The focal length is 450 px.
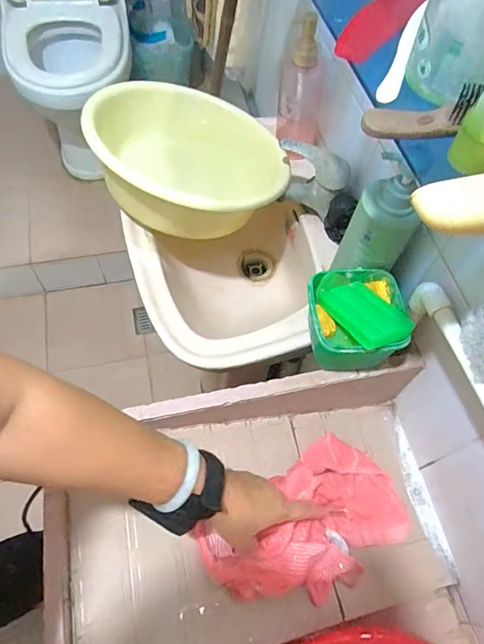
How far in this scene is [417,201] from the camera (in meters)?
0.316

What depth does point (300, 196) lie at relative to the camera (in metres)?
0.698

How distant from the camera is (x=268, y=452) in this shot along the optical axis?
2.005 ft

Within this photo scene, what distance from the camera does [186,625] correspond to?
18.52 inches

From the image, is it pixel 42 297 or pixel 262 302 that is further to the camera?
pixel 42 297

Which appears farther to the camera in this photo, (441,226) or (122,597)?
(122,597)

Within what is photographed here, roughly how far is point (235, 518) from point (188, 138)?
62.7cm

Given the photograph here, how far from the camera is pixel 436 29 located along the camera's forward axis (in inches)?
13.55

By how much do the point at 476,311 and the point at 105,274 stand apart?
1.272m

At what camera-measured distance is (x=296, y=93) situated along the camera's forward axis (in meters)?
0.721

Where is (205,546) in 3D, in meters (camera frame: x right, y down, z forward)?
(-0.040, 0.253, 0.502)

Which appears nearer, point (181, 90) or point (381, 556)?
point (381, 556)

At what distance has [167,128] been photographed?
2.481 feet

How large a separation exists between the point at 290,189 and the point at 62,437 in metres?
0.513

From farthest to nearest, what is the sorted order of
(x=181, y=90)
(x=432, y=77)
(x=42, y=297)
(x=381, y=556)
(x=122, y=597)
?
1. (x=42, y=297)
2. (x=181, y=90)
3. (x=381, y=556)
4. (x=122, y=597)
5. (x=432, y=77)

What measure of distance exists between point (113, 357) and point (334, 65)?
41.93 inches

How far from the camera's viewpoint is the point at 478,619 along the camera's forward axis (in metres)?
0.567

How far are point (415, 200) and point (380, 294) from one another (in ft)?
0.856

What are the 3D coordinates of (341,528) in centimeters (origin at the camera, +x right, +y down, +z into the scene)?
(13.0, 27.0, 57.9)

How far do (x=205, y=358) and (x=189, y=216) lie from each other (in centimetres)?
20.0

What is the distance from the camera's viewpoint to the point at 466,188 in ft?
1.025

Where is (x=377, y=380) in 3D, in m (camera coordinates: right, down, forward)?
(0.188, 0.081, 0.613)

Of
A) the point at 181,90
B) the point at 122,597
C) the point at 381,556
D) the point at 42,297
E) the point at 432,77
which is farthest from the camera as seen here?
the point at 42,297
